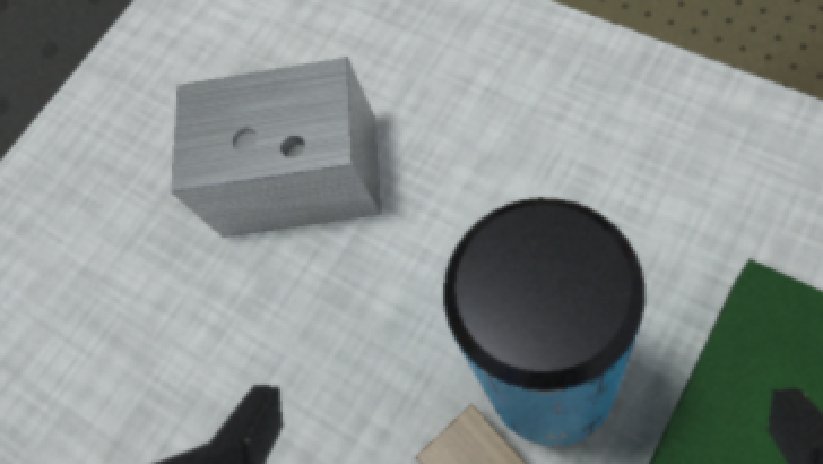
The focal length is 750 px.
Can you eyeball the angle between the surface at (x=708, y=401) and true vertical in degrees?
About 90 degrees.

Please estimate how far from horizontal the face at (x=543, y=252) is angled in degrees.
About 0 degrees.

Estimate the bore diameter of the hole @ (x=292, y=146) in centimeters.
About 1.1 cm.

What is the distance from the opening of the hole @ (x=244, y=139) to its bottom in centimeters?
About 0.3 cm.

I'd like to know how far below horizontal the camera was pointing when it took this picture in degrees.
About 65 degrees.

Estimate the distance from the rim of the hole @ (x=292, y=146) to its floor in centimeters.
About 0.8 cm.

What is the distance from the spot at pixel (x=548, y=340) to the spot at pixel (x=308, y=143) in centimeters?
About 16.7 cm.

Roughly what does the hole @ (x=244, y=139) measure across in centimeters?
About 1.1 cm.

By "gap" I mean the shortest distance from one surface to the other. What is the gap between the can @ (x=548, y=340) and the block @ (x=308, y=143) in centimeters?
About 8.6 cm.

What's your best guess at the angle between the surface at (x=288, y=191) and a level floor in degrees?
About 90 degrees.

